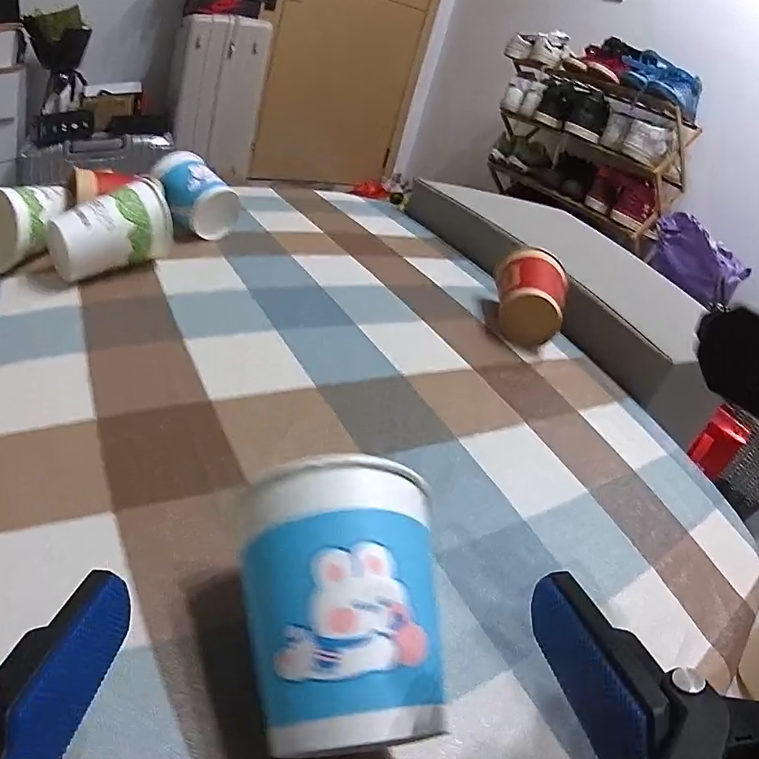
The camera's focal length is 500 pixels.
[request] Would the blue paper cup at (x=337, y=560) lead if the red cup at (x=531, y=277) and the blue paper cup at (x=337, y=560) got reeled in toward the camera together?
[reply] Yes.
[request] Which direction word would mislead someone about where the red cup at (x=531, y=277) is relative to the blue paper cup at (x=337, y=560), left or right?
[reply] Left.
[request] If the image is revealed gradually from the bottom up, which of the blue paper cup at (x=337, y=560) or the red cup at (x=531, y=277) appears last?
[reply] The red cup.
[request] Would a stick that only spans the distance from the camera to the red cup at (x=531, y=277) be long enough to touch the blue paper cup at (x=337, y=560) from the camera?
[reply] Yes.
[request] Sorting by position in the frame with the lowest in the image listed first, which of the blue paper cup at (x=337, y=560) or the red cup at (x=531, y=277) comes first?
[reply] The blue paper cup.
